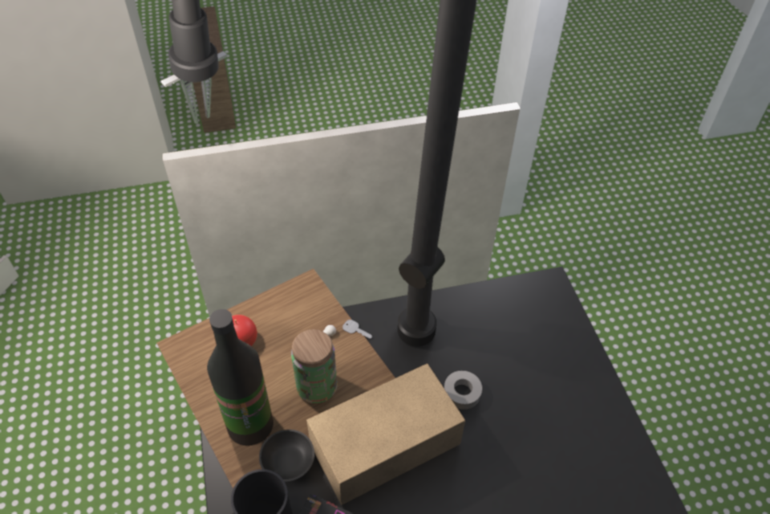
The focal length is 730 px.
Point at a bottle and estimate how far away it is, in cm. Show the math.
Position in the image: (238, 383)
Edge pixels: (210, 383), (261, 371)
Span in the image = sqrt((261 - 210)**2 + (383 - 371)**2) = 52 px
Physical span ~ 7.3 cm
Distance = focal length * physical span / span in the image = 730 * 7.3 / 52 = 102.5 cm
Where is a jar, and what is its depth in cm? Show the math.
Position in the image: (314, 365)
Edge pixels: (293, 367), (335, 364)
Span in the image = sqrt((335 - 293)**2 + (367 - 364)**2) = 42 px
Physical span ~ 6.5 cm
Distance = focal length * physical span / span in the image = 730 * 6.5 / 42 = 113.0 cm
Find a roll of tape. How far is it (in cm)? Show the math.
Position in the image: (468, 381)
Edge pixels: (454, 373), (475, 405)
Span in the image = sqrt((475 - 454)**2 + (405 - 373)**2) = 38 px
Physical span ~ 6.5 cm
Distance = focal length * physical span / span in the image = 730 * 6.5 / 38 = 124.9 cm
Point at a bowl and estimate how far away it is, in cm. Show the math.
Position in the image: (287, 454)
Edge pixels: (265, 441), (310, 466)
Span in the image = sqrt((310 - 265)**2 + (466 - 441)**2) = 51 px
Physical span ~ 8.2 cm
Distance = focal length * physical span / span in the image = 730 * 8.2 / 51 = 117.4 cm
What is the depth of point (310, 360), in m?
1.123
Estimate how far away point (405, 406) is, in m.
1.125
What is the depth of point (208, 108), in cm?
126.9
